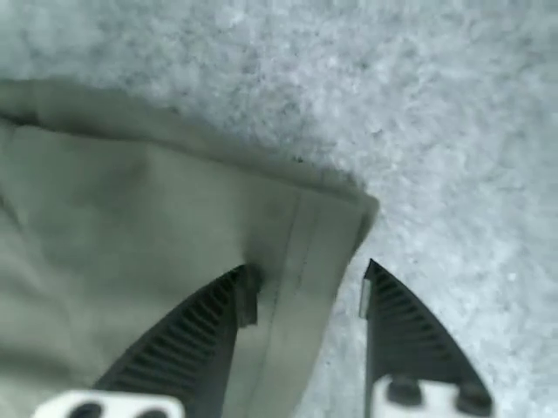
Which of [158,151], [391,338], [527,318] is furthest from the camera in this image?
[527,318]

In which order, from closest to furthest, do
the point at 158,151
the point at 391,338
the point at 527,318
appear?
the point at 391,338, the point at 158,151, the point at 527,318

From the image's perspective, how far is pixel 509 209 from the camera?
0.127 m

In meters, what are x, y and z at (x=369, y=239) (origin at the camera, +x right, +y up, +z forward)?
(0.030, -0.010, 0.129)

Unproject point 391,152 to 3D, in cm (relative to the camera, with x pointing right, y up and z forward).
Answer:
(3.5, 1.8, 12.1)

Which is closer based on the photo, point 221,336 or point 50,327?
point 221,336

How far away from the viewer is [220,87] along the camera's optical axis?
116mm

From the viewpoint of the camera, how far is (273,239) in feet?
0.414

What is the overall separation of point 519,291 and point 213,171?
112mm

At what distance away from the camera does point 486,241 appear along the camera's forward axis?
131 mm

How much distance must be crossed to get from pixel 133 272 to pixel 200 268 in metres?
0.023

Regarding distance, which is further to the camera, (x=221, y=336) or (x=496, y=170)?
(x=496, y=170)

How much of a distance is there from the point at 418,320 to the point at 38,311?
127mm

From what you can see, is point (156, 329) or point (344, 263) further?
point (344, 263)

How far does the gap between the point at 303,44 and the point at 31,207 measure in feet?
0.321

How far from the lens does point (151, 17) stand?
0.110 m

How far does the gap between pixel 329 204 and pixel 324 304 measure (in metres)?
0.036

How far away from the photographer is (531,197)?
125mm

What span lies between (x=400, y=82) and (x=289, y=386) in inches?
4.45

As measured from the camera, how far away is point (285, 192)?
12.1 centimetres

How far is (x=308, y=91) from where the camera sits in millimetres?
116

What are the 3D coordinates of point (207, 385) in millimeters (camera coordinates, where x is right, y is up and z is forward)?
(-15, -39, 87)

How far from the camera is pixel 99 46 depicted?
0.113 metres
